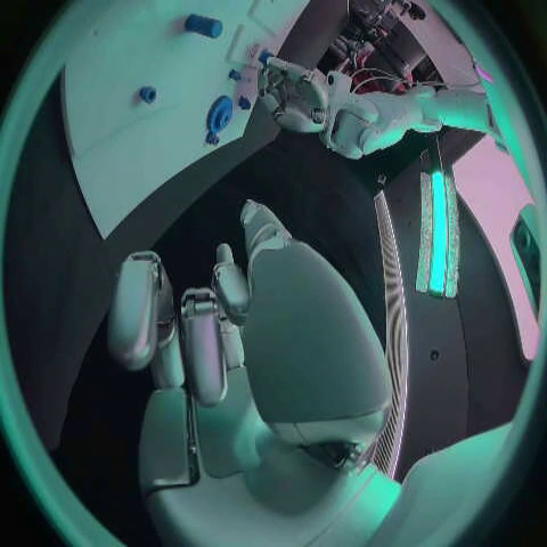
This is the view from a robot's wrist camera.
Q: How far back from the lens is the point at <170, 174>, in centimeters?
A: 21.1 centimeters
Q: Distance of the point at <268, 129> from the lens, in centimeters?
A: 52.1 centimeters
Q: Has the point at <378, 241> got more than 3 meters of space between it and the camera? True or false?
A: False
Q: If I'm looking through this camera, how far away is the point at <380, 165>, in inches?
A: 87.3 inches
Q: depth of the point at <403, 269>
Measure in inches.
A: 52.1 inches
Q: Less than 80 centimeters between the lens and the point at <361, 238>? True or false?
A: False
